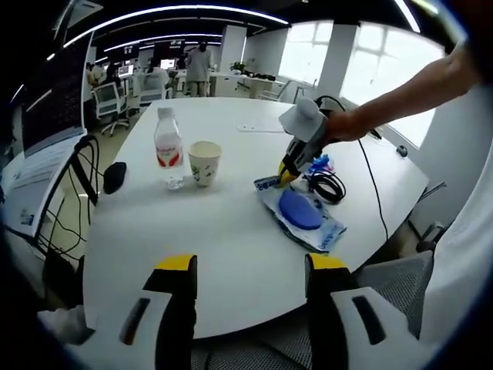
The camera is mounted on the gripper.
Query: Which way should the black mouse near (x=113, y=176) be pushed to move it toward the middle of the photo, right or left?
[1] right
[2] left
Result: 1
Query: False or true: from the camera, it is false that the blue-and-white plastic package is left of the black mouse?
[1] false
[2] true
Result: 2
Query: Suppose the picture is drawn on a screen starting at its bottom row. Which shows up first, the blue-and-white plastic package or the black mouse?
[1] the black mouse
[2] the blue-and-white plastic package
Result: 2
Query: In the camera image, which way does the gripper travel when it goes straight from the blue-and-white plastic package over to the paper cup: left or right?
[1] left
[2] right
Result: 1
Query: Reading the photo row by row from the bottom, which of the paper cup or the blue-and-white plastic package would you reach first?
[1] the blue-and-white plastic package
[2] the paper cup
Result: 1
